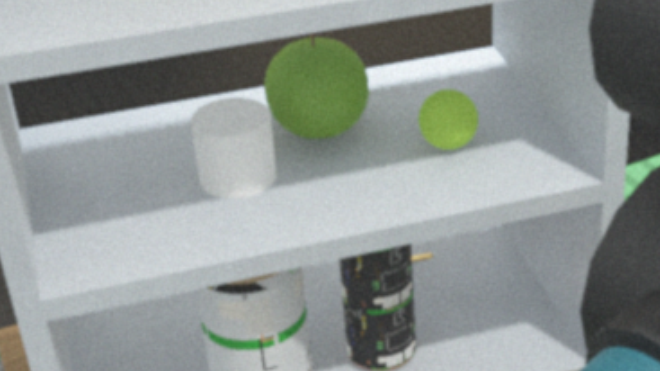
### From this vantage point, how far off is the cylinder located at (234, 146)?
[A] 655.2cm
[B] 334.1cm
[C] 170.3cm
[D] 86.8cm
[D] 86.8cm

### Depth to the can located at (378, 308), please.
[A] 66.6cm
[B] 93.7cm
[B] 93.7cm

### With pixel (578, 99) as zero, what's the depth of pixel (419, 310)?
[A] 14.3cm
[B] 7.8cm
[A] 14.3cm

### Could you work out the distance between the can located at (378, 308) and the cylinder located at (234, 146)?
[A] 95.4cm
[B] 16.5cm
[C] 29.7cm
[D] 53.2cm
[B] 16.5cm

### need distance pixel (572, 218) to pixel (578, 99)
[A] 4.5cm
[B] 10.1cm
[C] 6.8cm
[B] 10.1cm

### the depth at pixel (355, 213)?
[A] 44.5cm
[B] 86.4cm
[B] 86.4cm

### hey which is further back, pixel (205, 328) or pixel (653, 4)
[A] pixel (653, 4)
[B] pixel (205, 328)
[B] pixel (205, 328)

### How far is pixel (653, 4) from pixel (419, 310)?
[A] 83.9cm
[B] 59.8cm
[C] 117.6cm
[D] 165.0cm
[B] 59.8cm

